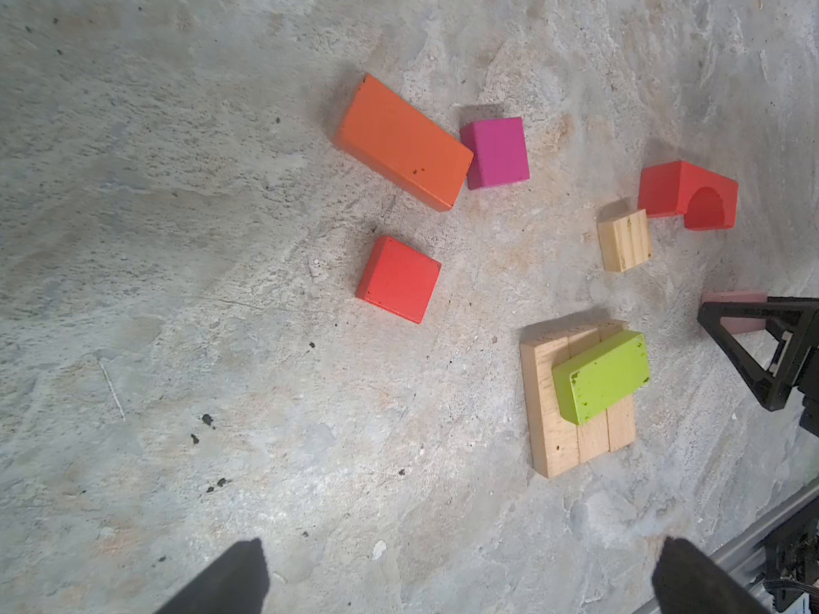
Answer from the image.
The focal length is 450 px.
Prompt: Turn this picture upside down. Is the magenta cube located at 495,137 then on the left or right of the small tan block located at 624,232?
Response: Right.

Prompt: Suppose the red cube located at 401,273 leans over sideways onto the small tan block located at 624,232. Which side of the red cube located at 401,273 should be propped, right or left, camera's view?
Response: Right.

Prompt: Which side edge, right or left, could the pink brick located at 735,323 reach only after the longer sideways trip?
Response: Left.

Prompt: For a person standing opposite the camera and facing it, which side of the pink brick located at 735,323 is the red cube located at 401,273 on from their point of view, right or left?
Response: Right.

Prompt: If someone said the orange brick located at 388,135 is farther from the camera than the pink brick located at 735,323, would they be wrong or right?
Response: Wrong.

